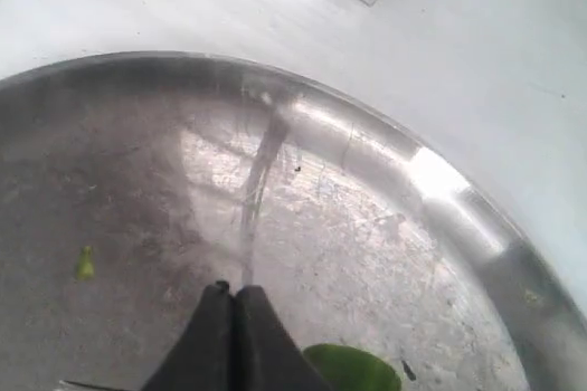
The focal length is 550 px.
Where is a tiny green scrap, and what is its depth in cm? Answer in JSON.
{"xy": [84, 268], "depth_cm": 16.0}
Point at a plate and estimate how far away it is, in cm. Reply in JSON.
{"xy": [200, 170], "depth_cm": 19.5}
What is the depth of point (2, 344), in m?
0.141
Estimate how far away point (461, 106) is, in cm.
29.3
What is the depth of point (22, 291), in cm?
15.0
